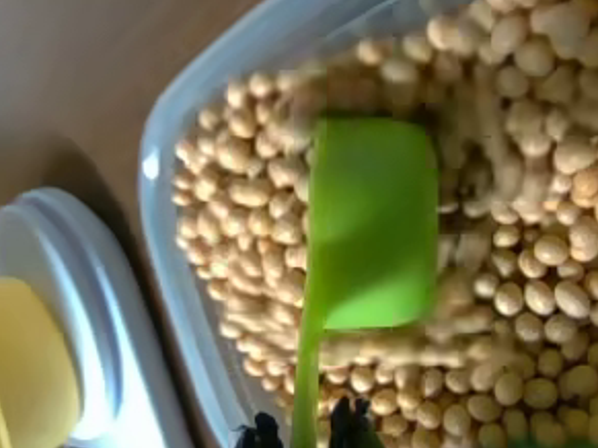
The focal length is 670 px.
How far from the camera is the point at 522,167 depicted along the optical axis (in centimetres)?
12.4

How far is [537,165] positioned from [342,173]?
36mm

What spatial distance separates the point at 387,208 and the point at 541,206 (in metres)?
0.03

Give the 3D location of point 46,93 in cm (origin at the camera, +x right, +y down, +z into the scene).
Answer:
(-14.6, -7.5, 38.3)

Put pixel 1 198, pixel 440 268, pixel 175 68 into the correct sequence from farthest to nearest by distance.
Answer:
pixel 1 198
pixel 175 68
pixel 440 268

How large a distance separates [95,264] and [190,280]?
0.17 metres

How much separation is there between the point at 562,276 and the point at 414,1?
5.8cm

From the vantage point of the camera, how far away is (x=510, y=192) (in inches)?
4.96

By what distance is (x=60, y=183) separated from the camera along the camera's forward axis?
399 millimetres

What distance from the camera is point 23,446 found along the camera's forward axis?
0.32 m

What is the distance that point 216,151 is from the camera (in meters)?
0.17

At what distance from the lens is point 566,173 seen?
0.12 meters

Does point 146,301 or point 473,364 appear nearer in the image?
point 473,364

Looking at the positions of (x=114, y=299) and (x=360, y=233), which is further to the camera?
(x=114, y=299)

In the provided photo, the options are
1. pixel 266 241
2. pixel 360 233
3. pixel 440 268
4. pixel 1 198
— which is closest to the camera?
pixel 360 233

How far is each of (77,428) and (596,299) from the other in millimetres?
320

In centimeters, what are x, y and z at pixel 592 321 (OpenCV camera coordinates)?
(5.5, 1.8, 12.6)

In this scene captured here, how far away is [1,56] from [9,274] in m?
0.14

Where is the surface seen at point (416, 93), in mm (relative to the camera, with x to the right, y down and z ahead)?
(24, -26, 135)

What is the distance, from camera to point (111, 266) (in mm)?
337

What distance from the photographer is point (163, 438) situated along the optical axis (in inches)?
13.15

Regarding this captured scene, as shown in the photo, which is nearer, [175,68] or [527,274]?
[527,274]

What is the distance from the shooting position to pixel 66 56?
1.158ft
